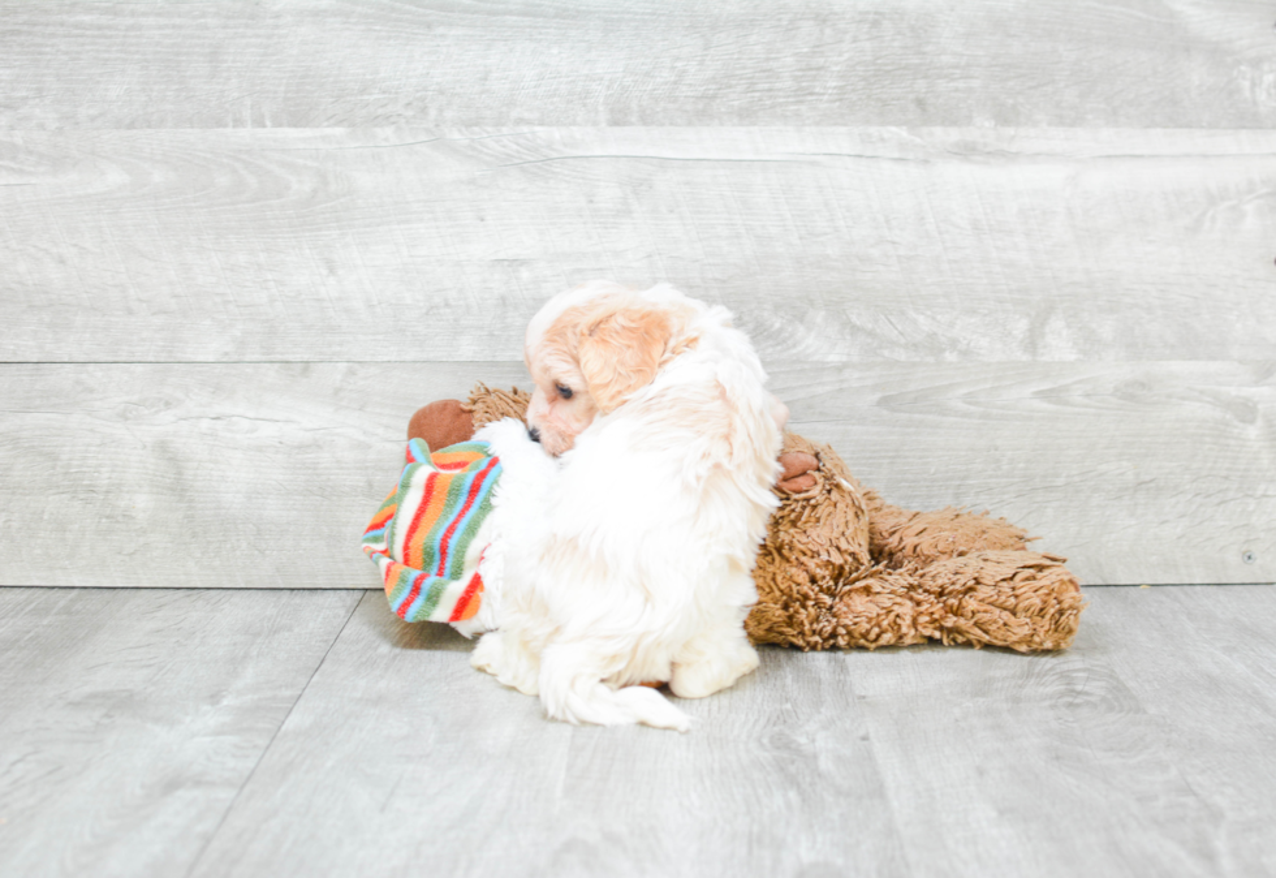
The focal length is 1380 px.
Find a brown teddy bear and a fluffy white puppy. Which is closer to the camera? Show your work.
Brown teddy bear: at (861, 555), depth ≈ 74.9 cm
Fluffy white puppy: at (633, 508), depth ≈ 66.1 cm
Comparison: 66.1 < 74.9
Answer: fluffy white puppy
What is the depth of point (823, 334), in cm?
81.6
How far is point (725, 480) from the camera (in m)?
0.68
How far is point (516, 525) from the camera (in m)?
0.72
